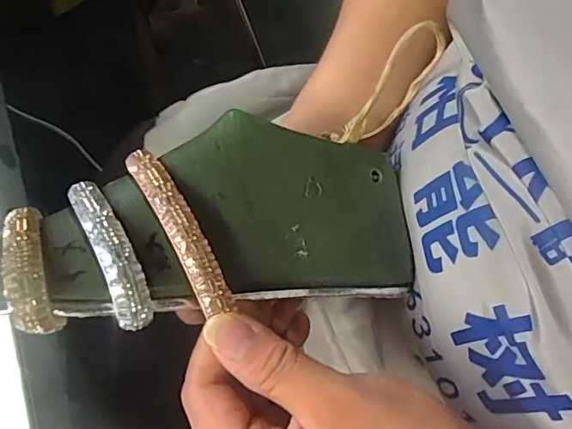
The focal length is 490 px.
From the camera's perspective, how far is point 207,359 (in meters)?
0.19

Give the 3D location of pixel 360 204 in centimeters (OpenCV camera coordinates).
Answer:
(3.8, -0.5, 25.0)

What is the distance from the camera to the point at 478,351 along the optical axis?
22.3cm

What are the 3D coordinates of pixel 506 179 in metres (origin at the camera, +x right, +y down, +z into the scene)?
(0.092, -0.014, 0.206)

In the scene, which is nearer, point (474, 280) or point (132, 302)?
point (132, 302)

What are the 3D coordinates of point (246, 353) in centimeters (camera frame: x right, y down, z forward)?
(-1.5, 5.3, 18.6)

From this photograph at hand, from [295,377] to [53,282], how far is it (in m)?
0.09

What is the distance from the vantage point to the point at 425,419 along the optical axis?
0.17 m

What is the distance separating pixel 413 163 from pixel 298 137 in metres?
0.07

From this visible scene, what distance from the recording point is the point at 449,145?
24.0 centimetres

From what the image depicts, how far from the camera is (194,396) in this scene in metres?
0.19

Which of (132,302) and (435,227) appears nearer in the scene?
(132,302)

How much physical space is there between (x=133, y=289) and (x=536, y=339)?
158mm

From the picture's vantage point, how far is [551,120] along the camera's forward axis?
6.23 inches

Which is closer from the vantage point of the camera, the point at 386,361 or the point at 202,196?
the point at 202,196

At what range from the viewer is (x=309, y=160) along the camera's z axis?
9.76 inches

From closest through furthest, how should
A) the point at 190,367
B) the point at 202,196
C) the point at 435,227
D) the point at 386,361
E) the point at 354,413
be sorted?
1. the point at 354,413
2. the point at 190,367
3. the point at 202,196
4. the point at 435,227
5. the point at 386,361

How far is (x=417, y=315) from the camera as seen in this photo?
260 millimetres

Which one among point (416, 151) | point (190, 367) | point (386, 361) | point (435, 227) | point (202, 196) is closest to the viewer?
point (190, 367)

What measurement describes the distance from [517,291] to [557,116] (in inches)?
3.12

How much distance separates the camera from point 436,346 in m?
0.25

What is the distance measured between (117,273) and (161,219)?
0.101 ft
